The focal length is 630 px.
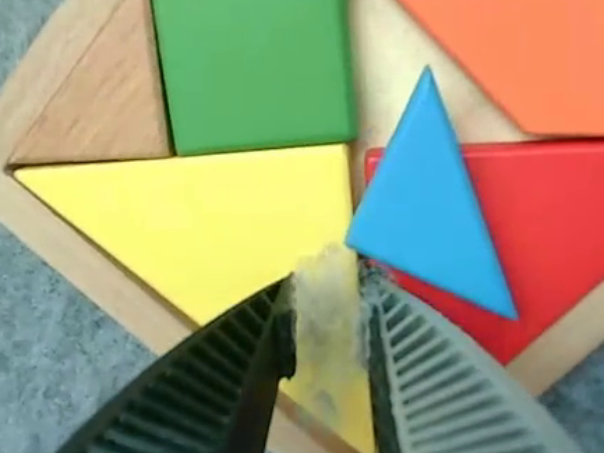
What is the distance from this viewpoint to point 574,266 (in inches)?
4.65

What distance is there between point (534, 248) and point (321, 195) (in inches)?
1.64

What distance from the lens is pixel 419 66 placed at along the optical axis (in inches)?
4.72

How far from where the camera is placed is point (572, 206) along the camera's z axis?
11.5 centimetres

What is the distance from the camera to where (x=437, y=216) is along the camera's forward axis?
0.365 ft

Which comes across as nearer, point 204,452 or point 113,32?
point 204,452

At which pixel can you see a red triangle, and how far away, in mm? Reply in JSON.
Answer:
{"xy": [599, 211], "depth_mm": 114}

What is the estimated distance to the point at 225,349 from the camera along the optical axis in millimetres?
109

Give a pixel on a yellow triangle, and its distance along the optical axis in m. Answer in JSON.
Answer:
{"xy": [195, 219], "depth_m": 0.127}

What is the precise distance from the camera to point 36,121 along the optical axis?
0.127m

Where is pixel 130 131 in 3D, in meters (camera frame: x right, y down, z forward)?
(-0.034, -0.019, 0.124)

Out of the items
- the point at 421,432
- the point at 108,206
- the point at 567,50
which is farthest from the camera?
the point at 108,206

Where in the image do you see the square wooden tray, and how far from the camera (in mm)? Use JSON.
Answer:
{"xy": [62, 52], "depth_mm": 122}

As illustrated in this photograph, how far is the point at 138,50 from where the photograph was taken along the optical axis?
0.391 ft

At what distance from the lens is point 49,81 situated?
0.407 ft

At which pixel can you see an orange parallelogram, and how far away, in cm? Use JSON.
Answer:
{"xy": [536, 28], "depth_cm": 10.8}

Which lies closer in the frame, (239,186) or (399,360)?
(399,360)

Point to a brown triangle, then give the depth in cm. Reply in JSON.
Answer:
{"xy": [103, 99], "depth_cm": 12.3}

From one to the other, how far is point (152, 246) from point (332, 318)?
0.131 ft

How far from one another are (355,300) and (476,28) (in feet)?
0.180

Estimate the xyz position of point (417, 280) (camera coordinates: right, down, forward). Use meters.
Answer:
(0.022, 0.011, 0.122)

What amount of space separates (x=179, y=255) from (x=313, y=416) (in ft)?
0.145

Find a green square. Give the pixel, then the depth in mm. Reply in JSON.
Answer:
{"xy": [251, 52], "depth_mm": 115}
